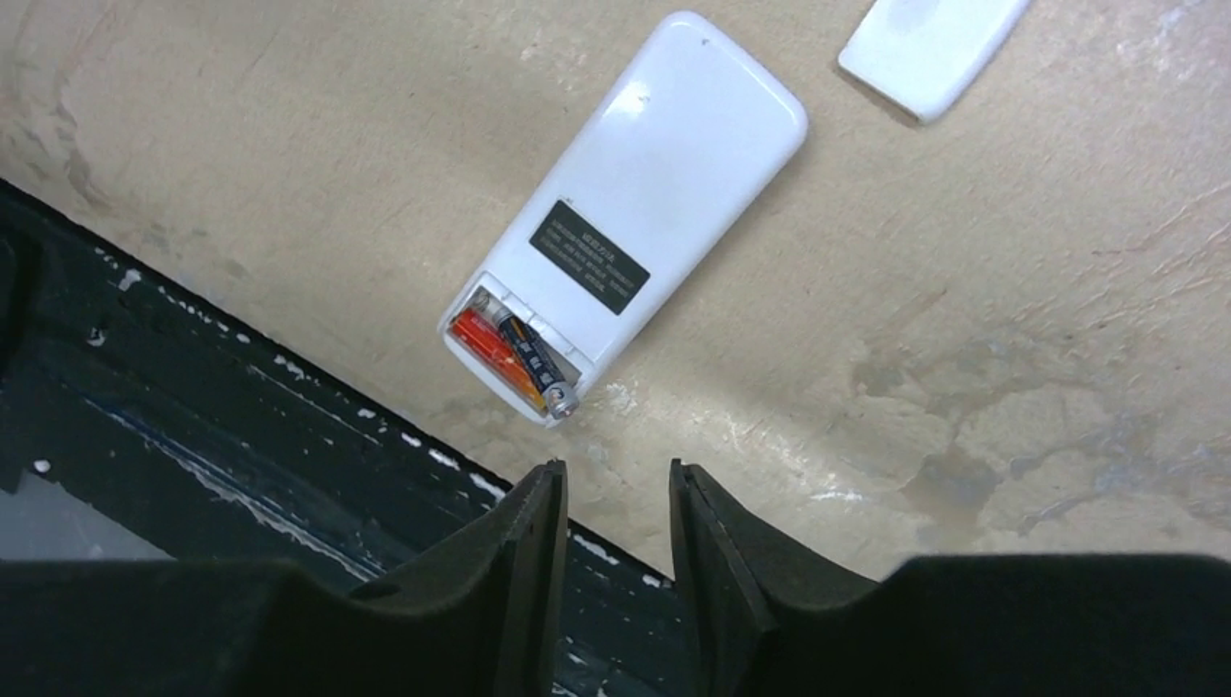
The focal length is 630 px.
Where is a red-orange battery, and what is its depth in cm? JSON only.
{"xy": [472, 330], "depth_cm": 21.4}
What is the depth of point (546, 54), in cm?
20.2
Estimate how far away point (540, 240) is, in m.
0.20
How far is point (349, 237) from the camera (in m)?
0.23
